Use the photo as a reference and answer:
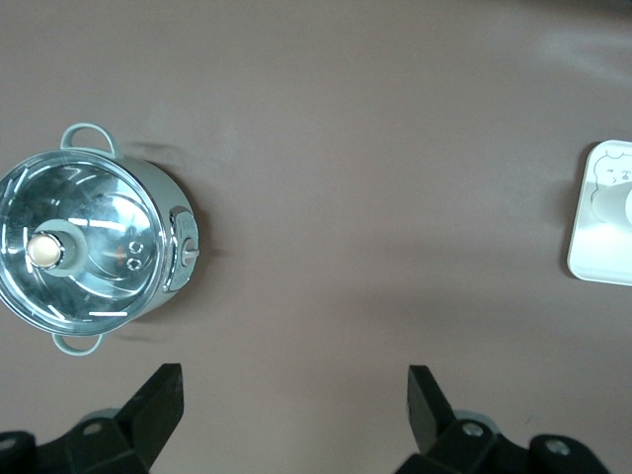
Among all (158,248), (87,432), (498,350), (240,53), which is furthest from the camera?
(498,350)

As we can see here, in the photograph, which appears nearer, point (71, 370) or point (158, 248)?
point (158, 248)

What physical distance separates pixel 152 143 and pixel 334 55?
0.32 metres

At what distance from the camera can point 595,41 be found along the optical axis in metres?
0.58

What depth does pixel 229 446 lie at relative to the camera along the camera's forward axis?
2.171ft

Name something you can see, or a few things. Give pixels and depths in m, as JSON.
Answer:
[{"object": "tray", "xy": [592, 259], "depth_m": 0.606}]

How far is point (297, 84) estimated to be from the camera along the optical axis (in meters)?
0.59

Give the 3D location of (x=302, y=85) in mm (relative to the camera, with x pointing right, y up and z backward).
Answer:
(-26, 243, -594)

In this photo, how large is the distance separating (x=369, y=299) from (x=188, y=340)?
31.2cm

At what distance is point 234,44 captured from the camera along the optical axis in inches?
23.19

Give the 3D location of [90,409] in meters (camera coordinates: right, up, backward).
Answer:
(-0.397, -0.292, -0.658)

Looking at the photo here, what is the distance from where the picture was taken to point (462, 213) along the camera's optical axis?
24.05 inches

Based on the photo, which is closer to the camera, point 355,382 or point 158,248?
point 158,248

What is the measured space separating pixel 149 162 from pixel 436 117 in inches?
18.14

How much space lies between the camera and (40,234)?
432mm

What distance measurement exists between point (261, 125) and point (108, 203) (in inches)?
10.23

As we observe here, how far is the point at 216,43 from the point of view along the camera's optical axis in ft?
1.93

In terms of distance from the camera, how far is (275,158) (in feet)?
1.99
